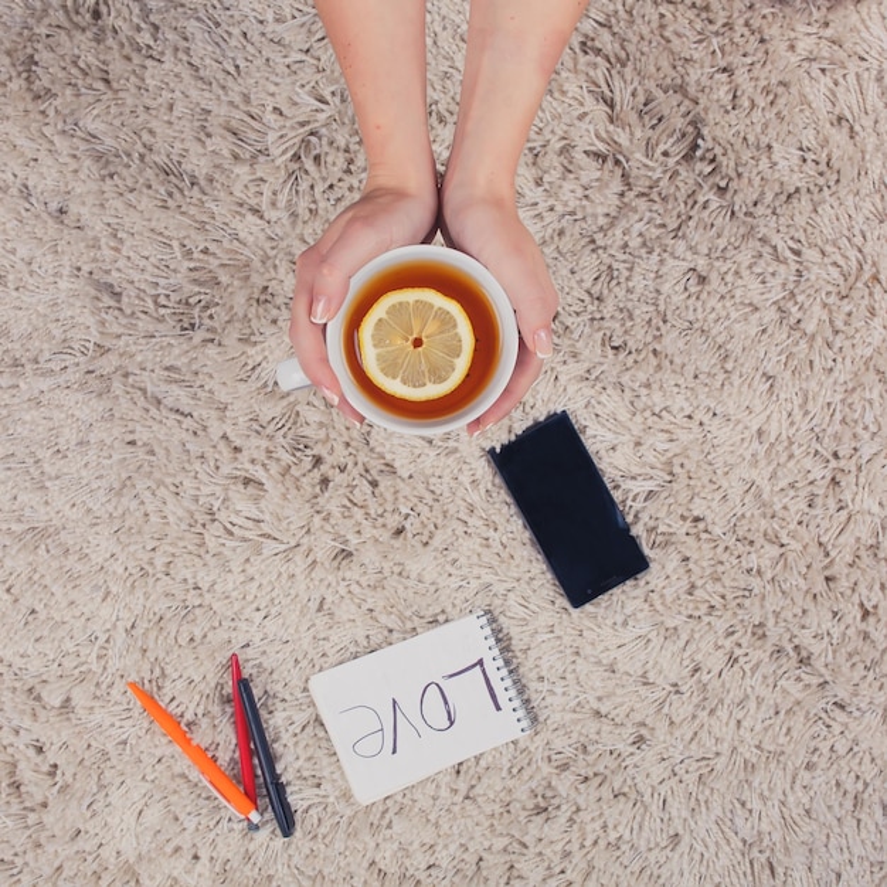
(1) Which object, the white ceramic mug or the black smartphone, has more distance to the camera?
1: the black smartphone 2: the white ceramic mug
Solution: 1: the black smartphone
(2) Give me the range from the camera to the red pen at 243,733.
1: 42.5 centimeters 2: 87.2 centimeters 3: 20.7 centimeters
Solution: 2: 87.2 centimeters
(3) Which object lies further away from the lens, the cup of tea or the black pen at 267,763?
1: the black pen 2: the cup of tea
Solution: 1: the black pen
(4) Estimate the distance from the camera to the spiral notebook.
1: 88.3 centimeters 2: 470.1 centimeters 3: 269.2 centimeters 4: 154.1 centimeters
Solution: 1: 88.3 centimeters
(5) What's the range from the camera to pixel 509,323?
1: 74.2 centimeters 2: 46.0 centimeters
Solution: 1: 74.2 centimeters
